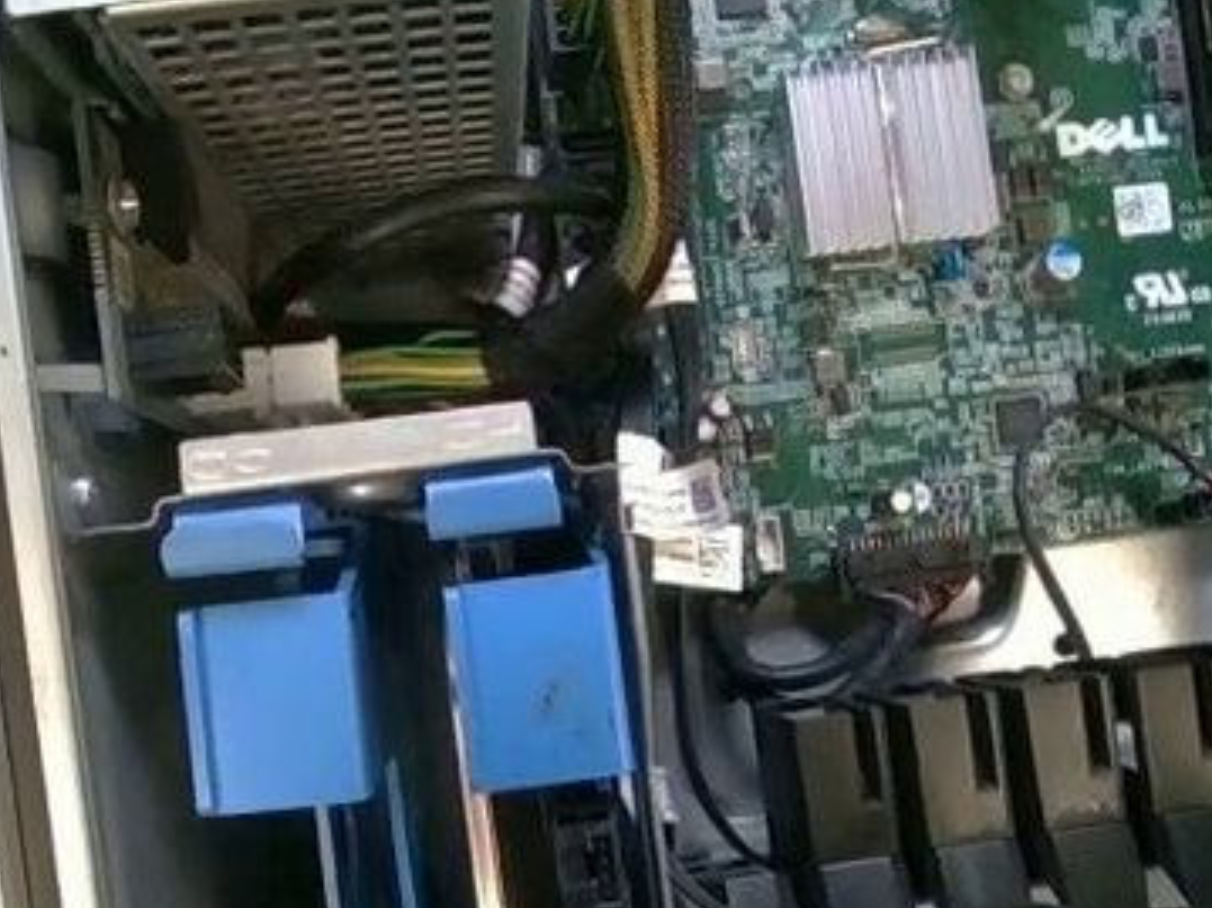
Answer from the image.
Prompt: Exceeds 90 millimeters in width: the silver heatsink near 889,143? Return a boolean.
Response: false

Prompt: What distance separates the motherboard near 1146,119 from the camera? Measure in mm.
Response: 310 millimeters

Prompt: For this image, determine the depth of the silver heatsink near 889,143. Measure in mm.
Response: 299 millimeters

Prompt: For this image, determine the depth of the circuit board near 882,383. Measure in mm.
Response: 308 millimeters

